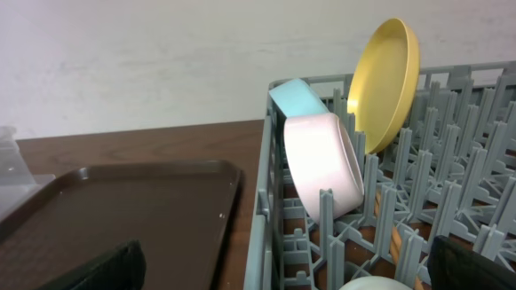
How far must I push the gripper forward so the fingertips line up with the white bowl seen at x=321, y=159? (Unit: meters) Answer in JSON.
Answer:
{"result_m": 0.162}
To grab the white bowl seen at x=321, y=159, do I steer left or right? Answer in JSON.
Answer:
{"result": "right"}
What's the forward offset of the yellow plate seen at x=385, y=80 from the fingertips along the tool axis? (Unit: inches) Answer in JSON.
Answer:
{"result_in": 13.3}
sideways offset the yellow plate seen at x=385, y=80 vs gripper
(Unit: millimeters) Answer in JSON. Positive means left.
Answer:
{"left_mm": -143}
